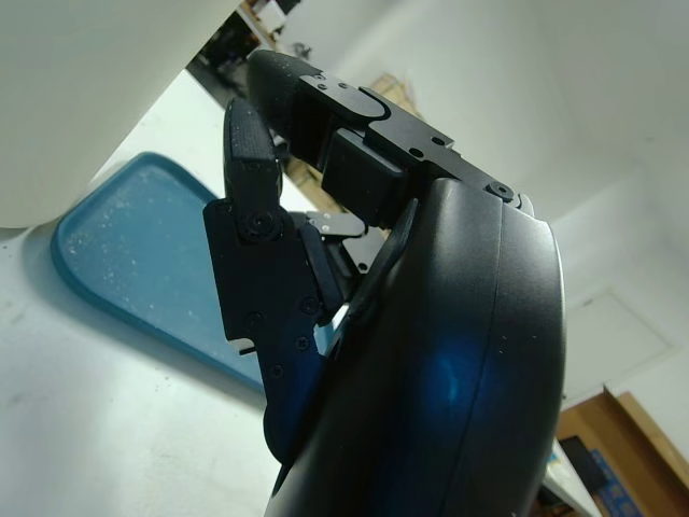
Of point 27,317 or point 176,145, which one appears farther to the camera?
point 176,145

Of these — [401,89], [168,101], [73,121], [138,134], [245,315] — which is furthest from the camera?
[401,89]

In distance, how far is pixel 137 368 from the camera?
0.547 ft

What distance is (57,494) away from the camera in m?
0.114

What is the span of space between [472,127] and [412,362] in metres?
4.066

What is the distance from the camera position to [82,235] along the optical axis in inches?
7.30

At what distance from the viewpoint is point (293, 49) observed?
3483 mm

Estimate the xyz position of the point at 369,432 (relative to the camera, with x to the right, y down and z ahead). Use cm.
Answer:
(0.6, 2.9, 5.2)

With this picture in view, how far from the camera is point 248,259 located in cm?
7.8

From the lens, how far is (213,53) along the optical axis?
3.483m

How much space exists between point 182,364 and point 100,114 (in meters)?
0.136

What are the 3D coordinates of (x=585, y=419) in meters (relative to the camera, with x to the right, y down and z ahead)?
(2.120, 1.399, 2.670)

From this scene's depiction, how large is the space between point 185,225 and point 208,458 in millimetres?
171

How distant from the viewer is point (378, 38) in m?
3.387

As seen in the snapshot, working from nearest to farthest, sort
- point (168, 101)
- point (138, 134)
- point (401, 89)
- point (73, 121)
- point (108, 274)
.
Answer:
point (73, 121) < point (108, 274) < point (138, 134) < point (168, 101) < point (401, 89)

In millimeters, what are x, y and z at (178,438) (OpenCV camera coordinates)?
(-78, 94, 163)

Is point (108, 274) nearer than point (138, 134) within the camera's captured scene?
Yes

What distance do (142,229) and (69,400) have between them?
122mm

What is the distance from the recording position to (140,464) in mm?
143

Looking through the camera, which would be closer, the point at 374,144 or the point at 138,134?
the point at 374,144

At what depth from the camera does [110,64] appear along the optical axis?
112 millimetres

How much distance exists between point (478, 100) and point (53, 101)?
404.4 cm

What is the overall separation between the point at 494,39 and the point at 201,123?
12.699 feet
